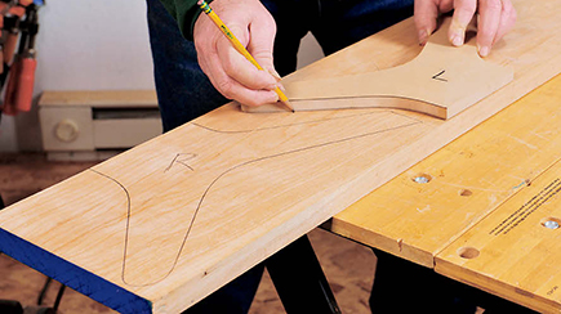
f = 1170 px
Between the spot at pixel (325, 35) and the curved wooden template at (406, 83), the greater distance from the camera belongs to the spot at pixel (325, 35).
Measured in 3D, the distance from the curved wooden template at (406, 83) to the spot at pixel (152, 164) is thirty-three centimetres.
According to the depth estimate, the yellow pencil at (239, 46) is one hundred thirty-six centimetres from the camera.
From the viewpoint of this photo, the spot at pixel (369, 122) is one hundred thirty-six centimetres away.
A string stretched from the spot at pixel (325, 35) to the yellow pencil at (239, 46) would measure forty centimetres.
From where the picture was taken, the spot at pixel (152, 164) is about one hundred twenty-eight centimetres away.
